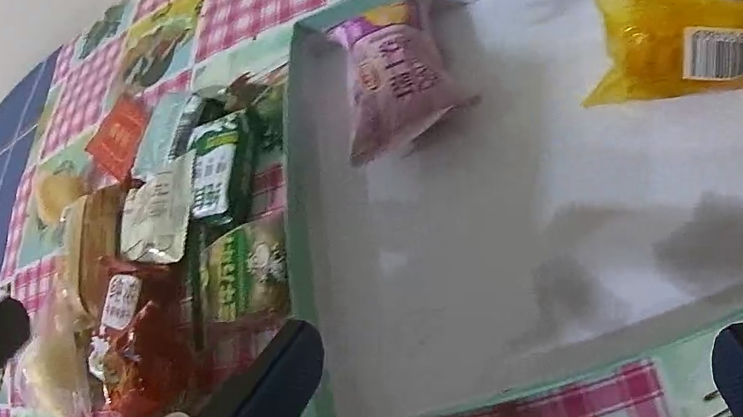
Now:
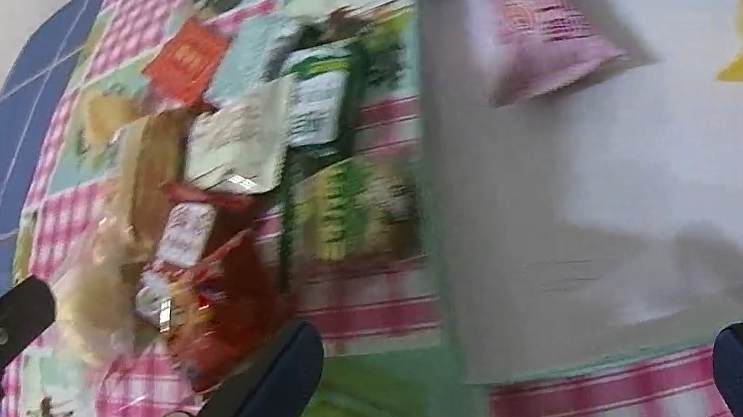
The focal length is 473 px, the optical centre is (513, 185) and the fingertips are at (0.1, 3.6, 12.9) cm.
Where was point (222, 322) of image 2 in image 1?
[144, 380]
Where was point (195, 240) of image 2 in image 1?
[127, 308]
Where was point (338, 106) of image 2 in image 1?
[228, 178]
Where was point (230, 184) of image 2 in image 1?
[152, 255]
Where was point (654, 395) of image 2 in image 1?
out of view
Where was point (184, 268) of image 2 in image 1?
[116, 334]
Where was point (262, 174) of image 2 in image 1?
[173, 246]
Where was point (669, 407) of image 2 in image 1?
out of view
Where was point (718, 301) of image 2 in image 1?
[583, 340]
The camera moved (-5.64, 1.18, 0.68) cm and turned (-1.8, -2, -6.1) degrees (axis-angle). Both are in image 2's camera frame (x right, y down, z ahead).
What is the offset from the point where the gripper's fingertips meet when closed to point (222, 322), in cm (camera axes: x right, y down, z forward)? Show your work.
In image 1: (144, 380)
Lens distortion: too large to triangulate
Estimated depth ≈ 14.9 cm
Right of the camera ≈ -11.0 cm
Down from the camera ≈ 5.2 cm
Offset = (right, down, depth) - fingertips = (-11.0, 5.2, 14.9) - (0.1, 3.6, 12.9) = (-11.1, 1.6, 2.0) cm
If I closed now, would that point be between the fingertips? no
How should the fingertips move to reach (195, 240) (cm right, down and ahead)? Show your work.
In image 1: (127, 308)
Lens distortion: too large to triangulate
Estimated depth ≈ 19.0 cm
Right of the camera ≈ -15.4 cm
Down from the camera ≈ 2.7 cm
Offset = (right, down, depth) - fingertips = (-15.4, 2.7, 19.0) - (0.1, 3.6, 12.9) = (-15.5, -0.9, 6.1) cm
If I closed now, would that point be between the fingertips? no
